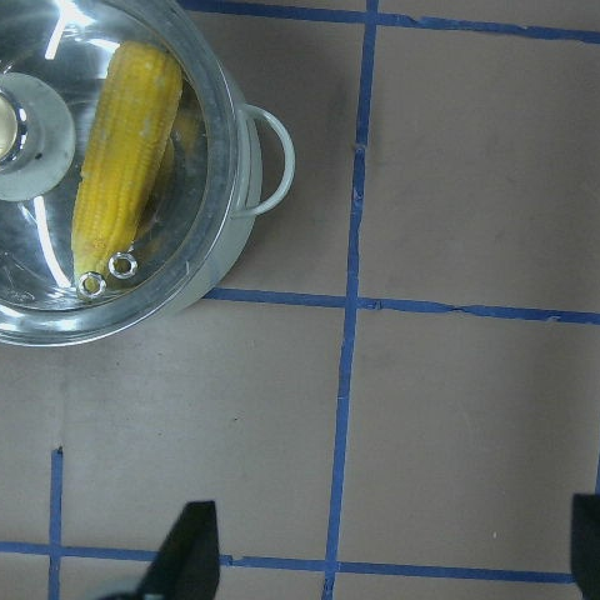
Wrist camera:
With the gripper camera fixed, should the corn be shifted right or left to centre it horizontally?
right

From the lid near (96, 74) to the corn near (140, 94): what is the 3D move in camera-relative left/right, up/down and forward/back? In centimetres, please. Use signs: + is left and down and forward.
-5.1, 3.2, -4.8

